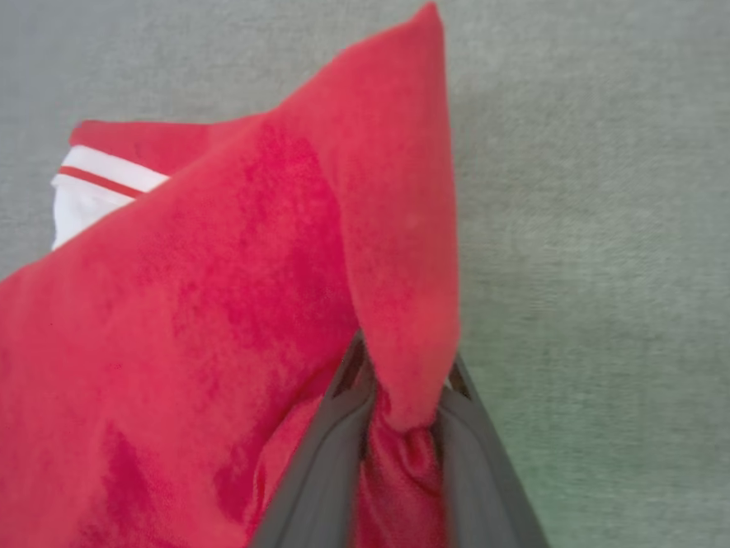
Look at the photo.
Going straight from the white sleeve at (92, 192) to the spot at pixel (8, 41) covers 152 mm.
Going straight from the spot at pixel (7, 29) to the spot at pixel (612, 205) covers 326 mm.
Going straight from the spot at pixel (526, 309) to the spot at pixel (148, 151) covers 154 mm.
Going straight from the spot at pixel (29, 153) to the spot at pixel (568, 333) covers 249 mm.
